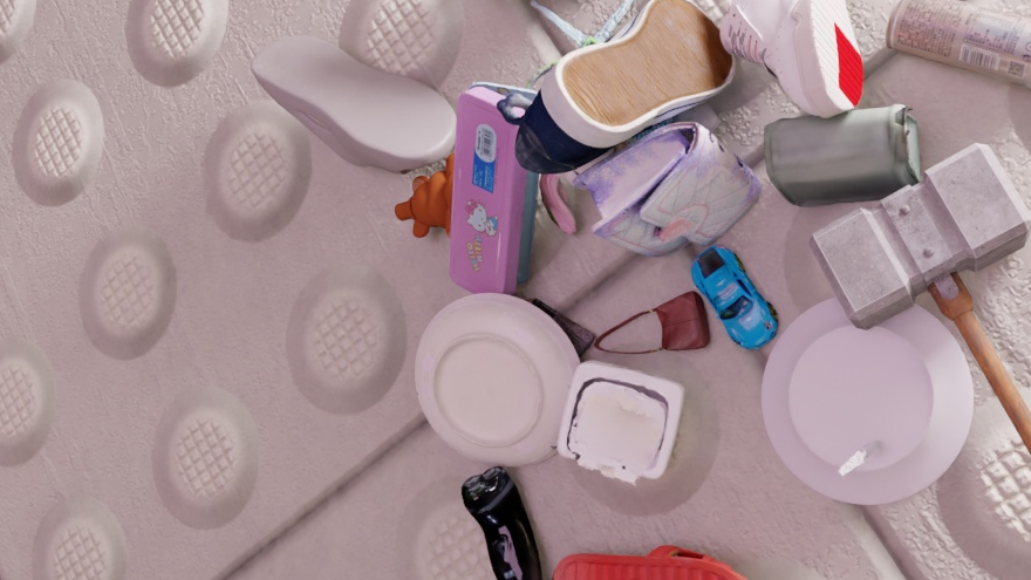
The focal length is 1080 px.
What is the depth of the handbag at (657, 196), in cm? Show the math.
Edges: (597, 236), (736, 156)
Physical size across the view ≈ 14.3 cm
Size in pixels = √((736 − 597)² + (236 − 156)²) = 160 px
Distance = focal length × physical size ÷ size in pixels = 1080 × 14.3 ÷ 160 = 96.5 cm
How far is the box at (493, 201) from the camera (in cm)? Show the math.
Edges: (499, 84), (489, 292)
Physical size across the view ≈ 20.0 cm
Size in pixels = √((499 − 489)² + (292 − 84)²) = 208 px
Distance = focal length × physical size ÷ size in pixels = 1080 × 20.0 ÷ 208 = 103.8 cm
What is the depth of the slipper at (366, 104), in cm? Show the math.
Edges: (251, 63), (450, 151)
Physical size across the view ≈ 23.4 cm
Size in pixels = √((450 − 251)² + (151 − 63)²) = 218 px
Distance = focal length × physical size ÷ size in pixels = 1080 × 23.4 ÷ 218 = 115.9 cm
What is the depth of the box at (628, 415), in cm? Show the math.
Edges: (563, 410), (676, 440)
Physical size across the view ≈ 10.7 cm
Size in pixels = √((676 − 563)² + (440 − 410)²) = 117 px
Distance = focal length × physical size ÷ size in pixels = 1080 × 10.7 ÷ 117 = 98.8 cm
